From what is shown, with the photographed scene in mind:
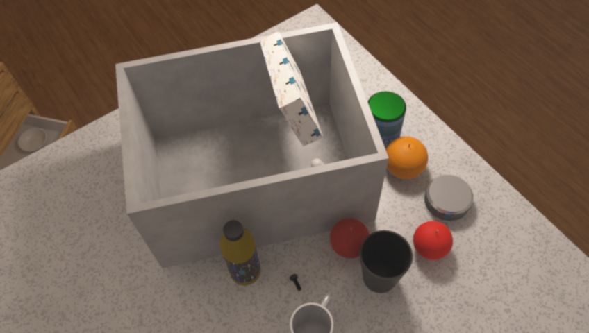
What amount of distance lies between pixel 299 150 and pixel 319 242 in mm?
204

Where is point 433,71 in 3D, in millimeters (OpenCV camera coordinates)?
(590, -407, 2351)

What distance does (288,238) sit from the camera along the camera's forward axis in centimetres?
101.2

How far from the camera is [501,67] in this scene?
2349mm

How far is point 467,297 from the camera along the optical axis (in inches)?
37.41

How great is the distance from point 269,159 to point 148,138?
24.0 centimetres

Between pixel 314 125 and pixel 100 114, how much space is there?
1.63 m

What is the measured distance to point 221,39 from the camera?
97.93 inches

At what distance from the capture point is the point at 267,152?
111.6cm

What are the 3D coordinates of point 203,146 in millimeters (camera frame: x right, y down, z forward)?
(-185, -42, 1129)

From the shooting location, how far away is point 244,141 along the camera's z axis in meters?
1.13

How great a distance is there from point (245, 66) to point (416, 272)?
0.48 m

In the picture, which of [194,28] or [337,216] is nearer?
[337,216]

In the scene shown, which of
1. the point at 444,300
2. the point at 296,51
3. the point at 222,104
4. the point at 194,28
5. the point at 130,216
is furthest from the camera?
the point at 194,28

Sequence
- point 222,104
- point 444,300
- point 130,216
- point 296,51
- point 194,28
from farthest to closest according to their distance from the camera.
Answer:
point 194,28, point 222,104, point 296,51, point 444,300, point 130,216

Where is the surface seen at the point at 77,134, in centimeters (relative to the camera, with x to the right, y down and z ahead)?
(-45.5, -6.8, 115.8)

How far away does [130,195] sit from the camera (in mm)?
825

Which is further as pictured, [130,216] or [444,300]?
[444,300]

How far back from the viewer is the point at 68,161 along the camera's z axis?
44.20 inches

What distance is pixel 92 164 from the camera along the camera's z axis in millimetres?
1117

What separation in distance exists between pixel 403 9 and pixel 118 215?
1900 mm

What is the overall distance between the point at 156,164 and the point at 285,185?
0.37 metres
